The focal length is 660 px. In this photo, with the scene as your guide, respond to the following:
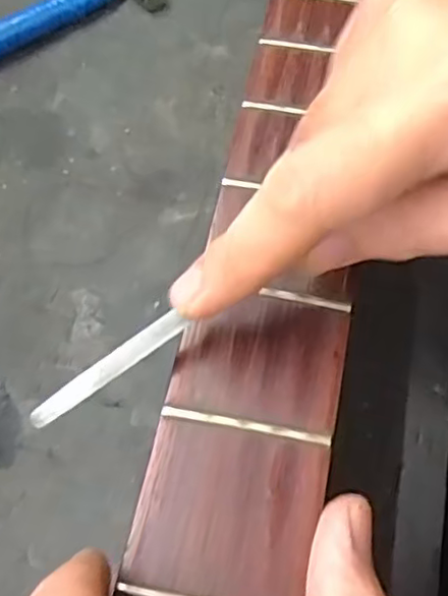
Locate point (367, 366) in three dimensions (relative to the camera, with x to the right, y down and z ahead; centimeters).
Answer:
(5.5, 2.6, 25.3)

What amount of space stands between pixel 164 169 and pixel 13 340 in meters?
0.09

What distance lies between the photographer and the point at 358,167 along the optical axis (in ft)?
0.50

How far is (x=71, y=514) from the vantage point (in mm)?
235

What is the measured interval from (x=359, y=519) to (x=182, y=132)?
19.0cm

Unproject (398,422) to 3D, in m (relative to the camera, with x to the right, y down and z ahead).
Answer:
(0.065, 0.046, 0.246)

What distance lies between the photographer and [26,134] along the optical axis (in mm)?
301

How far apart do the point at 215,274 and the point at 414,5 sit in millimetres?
87

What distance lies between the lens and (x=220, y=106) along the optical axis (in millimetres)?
308

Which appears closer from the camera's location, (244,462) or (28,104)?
(244,462)

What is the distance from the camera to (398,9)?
159 mm

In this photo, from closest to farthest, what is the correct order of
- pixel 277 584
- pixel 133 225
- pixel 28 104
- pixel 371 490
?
pixel 277 584 → pixel 371 490 → pixel 133 225 → pixel 28 104

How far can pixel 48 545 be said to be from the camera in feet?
0.76

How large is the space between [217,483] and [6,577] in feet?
0.28

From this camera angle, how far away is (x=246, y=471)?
0.19 metres

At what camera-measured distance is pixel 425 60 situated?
5.86 inches

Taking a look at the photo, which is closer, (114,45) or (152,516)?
(152,516)

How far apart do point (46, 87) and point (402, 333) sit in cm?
20.0

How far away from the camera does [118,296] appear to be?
267mm

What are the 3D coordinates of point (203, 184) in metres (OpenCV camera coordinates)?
(-0.009, -0.050, 0.288)

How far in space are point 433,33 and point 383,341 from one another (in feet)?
0.44

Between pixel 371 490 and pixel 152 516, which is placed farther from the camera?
pixel 371 490

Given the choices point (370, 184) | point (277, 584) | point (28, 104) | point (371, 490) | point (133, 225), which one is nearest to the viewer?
point (370, 184)
